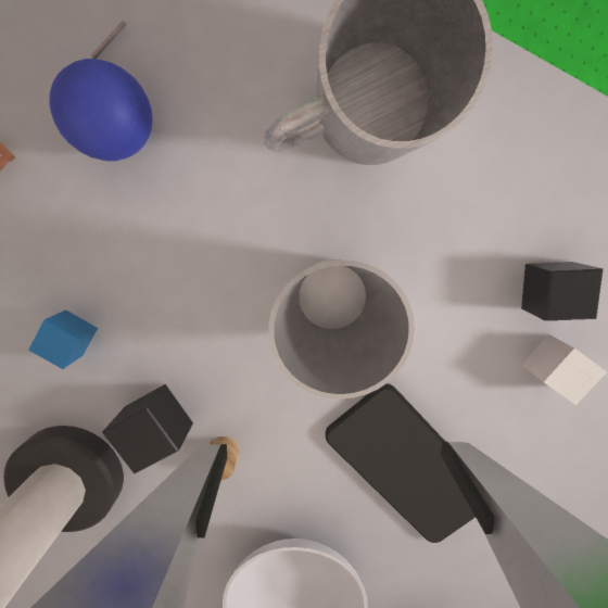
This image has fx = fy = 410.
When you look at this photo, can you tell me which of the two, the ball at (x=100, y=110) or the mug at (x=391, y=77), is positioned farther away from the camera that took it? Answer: mug
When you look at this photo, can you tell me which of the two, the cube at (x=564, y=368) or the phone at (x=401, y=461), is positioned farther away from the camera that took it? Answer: phone
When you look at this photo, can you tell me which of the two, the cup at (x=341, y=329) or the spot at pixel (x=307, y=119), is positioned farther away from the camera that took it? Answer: cup at (x=341, y=329)
